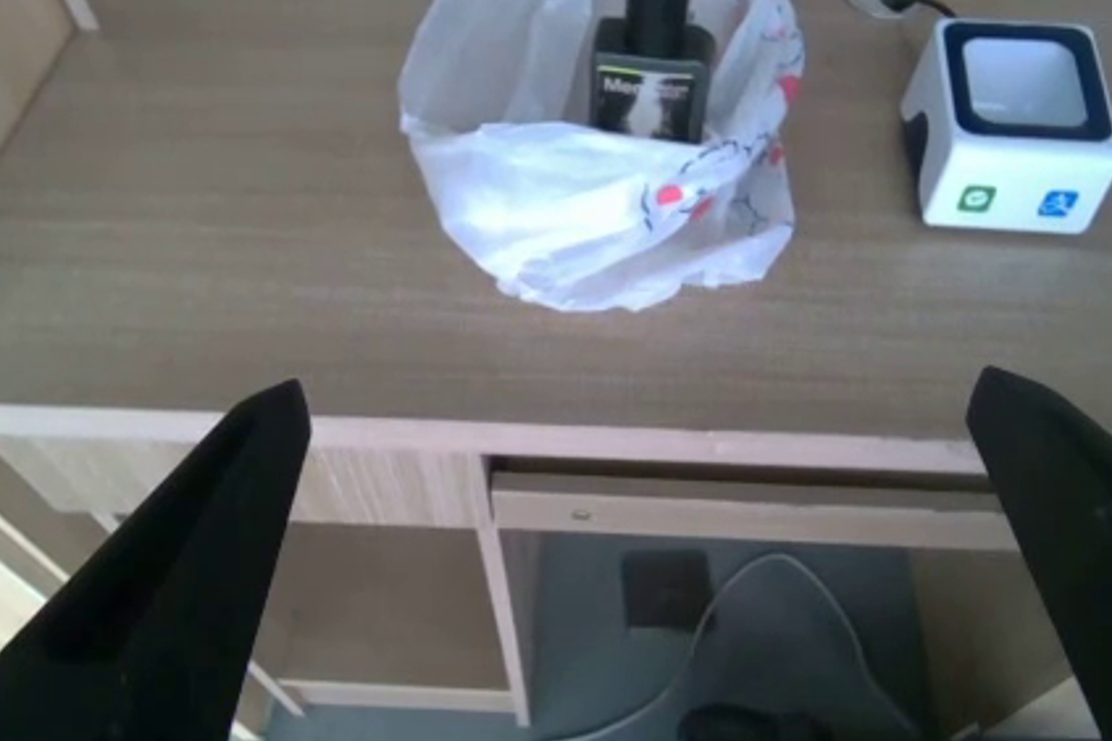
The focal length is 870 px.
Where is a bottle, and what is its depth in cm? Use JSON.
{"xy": [650, 61], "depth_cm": 43.9}
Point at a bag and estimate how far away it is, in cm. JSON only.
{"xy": [603, 219], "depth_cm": 43.3}
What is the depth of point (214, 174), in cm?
53.6
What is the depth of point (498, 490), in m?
0.529
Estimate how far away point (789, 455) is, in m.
0.445
